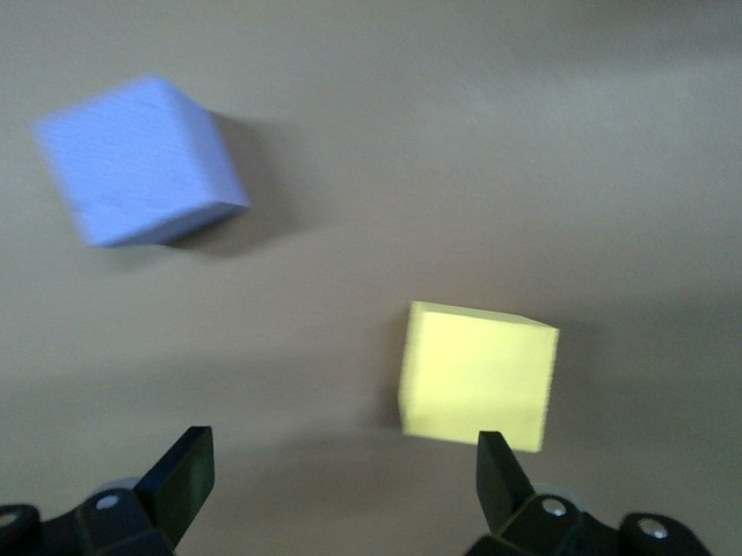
Prompt: If the light blue block seen at (143, 168) and the yellow block seen at (478, 370) swapped places, which way would the yellow block seen at (478, 370) have to move across the image, left or right?
Response: Left.

Prompt: To give the light blue block seen at (143, 168) more sideways clearance from the yellow block seen at (478, 370), which way should the light blue block seen at (143, 168) be slid in the image, right or left?
Response: Left.

